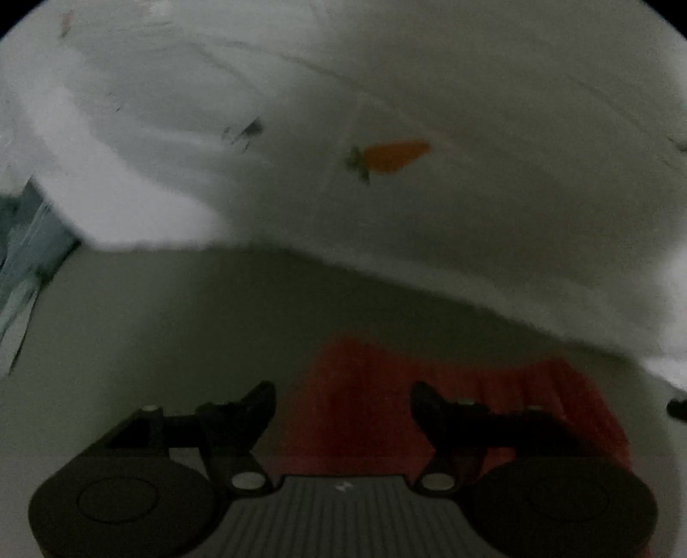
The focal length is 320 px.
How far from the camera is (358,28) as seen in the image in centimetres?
18.7

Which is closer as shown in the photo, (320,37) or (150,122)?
(320,37)

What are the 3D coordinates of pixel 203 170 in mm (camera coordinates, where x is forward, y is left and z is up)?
(306, 156, 146)

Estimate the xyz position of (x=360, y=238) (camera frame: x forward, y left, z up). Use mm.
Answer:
(343, -15, 70)

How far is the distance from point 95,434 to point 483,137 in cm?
41.2

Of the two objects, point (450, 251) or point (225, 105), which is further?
point (450, 251)

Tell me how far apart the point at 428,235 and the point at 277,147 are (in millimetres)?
175

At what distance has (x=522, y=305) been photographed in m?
0.354

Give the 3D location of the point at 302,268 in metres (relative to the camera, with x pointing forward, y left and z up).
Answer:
(0.355, 0.048, 0.040)

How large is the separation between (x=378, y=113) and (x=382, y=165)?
0.165 ft

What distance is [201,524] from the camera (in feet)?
0.142

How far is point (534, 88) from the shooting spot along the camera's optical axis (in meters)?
0.187

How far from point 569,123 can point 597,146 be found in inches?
1.41

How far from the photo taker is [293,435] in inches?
8.69

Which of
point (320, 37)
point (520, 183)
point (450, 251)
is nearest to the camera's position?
point (320, 37)

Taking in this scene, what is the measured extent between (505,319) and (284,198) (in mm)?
287

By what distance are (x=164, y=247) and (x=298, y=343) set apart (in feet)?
0.700

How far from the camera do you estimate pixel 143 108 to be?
0.254 metres

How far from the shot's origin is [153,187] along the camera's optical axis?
0.328 metres

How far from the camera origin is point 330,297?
1.087 ft

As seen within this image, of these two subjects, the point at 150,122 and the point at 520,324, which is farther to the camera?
the point at 520,324

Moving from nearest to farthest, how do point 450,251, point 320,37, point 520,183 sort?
point 320,37, point 520,183, point 450,251

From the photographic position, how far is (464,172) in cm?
25.9
